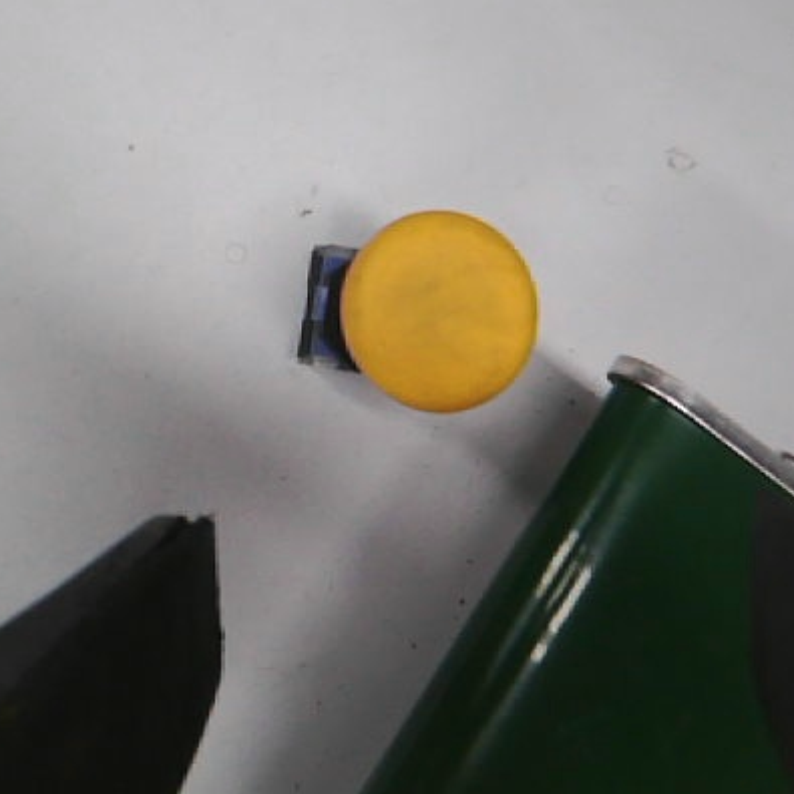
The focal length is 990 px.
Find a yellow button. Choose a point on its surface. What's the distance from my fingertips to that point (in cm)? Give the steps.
Where the fingertips would meet: pixel (480, 635), depth ≈ 11.6 cm
Yellow button: pixel (439, 292), depth ≈ 18.4 cm
Ahead = object depth - fingertip depth = 18.4 - 11.6 = 6.8 cm
Right of the fingertips ≈ -0.8 cm
Down from the fingertips ≈ -4.4 cm
Total distance = sqrt(ahead^2 + right^2 + down^2) = sqrt(6.8^2 + (-0.8)^2 + (-4.4)^2) = 8.1 cm
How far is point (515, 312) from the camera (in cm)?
18.8
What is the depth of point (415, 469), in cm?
25.8
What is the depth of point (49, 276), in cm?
23.2
